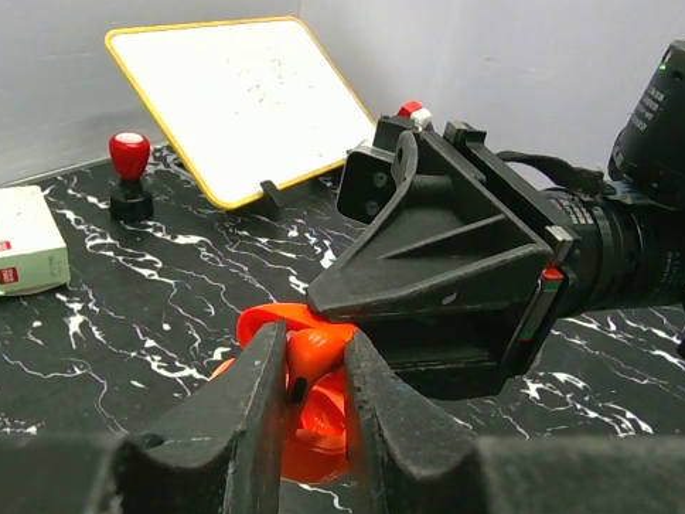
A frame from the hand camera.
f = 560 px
Input: The spot at [329, 467] closer than 30 cm to the lens? Write 1 for yes and 0 for no.
Output: 1
Input: How far does the camera sit from the spot at [525, 426]? Answer in cm.
Output: Approximately 39.1 cm.
Input: I'd like the distance from the camera to the spot at [430, 313]. Answer in cm.
Output: Approximately 17.9 cm.
Input: whether the spot at [525, 262] is farther from the viewer than the spot at [655, 319]
Write 1 for yes and 0 for no.
Output: 0
Input: How far is the spot at [542, 104] from me, looking through this camera? Answer in cm.
Output: Close to 63.4 cm.
Input: Find the real distance, not the image one, between the spot at [525, 262] and the spot at [329, 467]. Answer in cm.
Output: Straight line: 8.9 cm.
